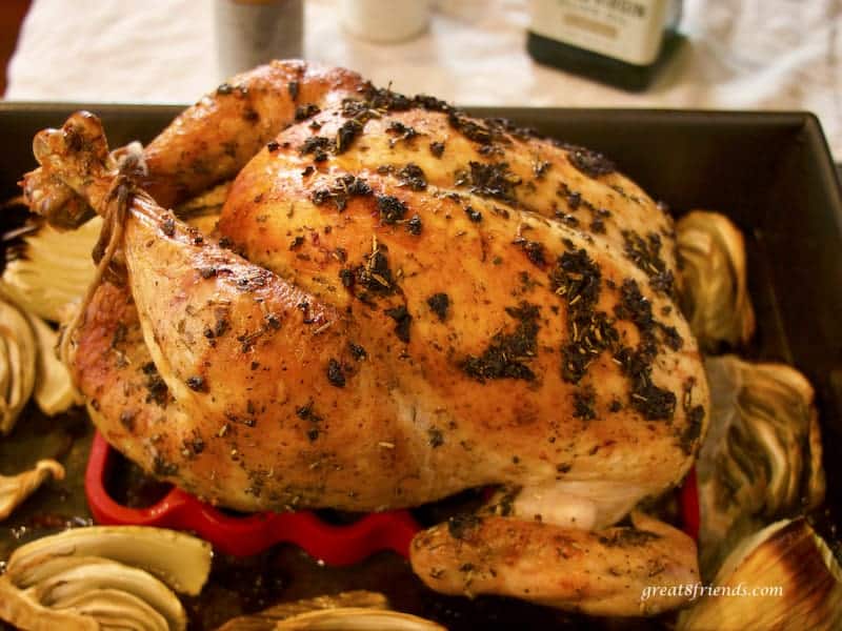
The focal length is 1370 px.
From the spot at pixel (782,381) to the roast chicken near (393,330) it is 0.193 m.
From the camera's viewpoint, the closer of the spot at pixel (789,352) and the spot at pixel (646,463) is the spot at pixel (646,463).
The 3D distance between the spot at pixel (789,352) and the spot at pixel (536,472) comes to 0.175 m.
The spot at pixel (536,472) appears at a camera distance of 0.483 m.
